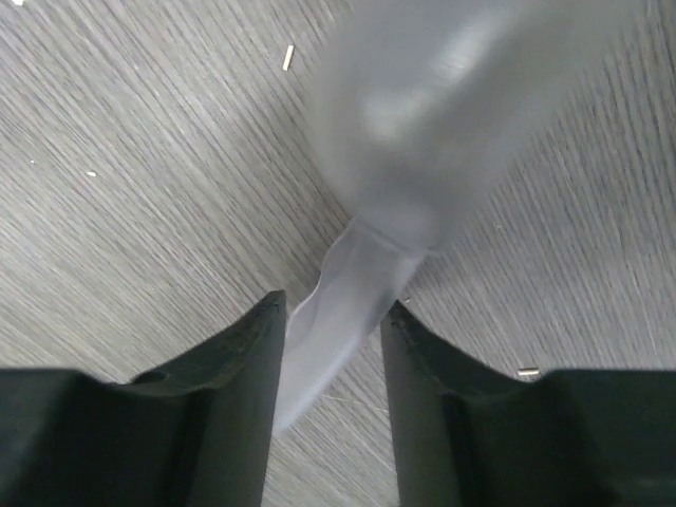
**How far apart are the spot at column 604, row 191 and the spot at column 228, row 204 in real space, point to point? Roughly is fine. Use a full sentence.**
The real-world distance between the spot at column 604, row 191 and the spot at column 228, row 204 is approximately 5 inches.

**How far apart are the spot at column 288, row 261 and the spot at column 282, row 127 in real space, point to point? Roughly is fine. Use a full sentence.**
The real-world distance between the spot at column 288, row 261 and the spot at column 282, row 127 is approximately 2 inches.

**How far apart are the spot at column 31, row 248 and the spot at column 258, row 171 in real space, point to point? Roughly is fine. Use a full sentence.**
The real-world distance between the spot at column 31, row 248 and the spot at column 258, row 171 is approximately 4 inches.

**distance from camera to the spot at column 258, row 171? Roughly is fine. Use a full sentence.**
Along the camera's viewing axis, the spot at column 258, row 171 is 5 inches out.

